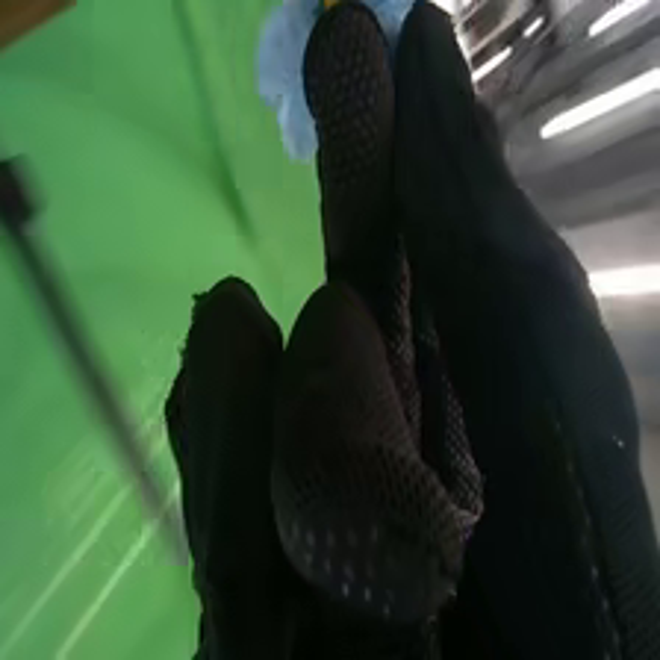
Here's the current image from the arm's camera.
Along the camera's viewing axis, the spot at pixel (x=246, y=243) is 126.2 cm out.
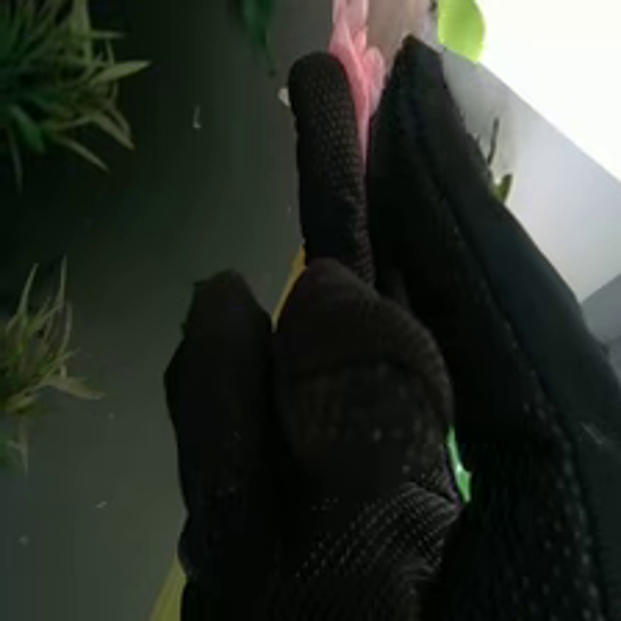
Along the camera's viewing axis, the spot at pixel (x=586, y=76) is 245.9 cm out.
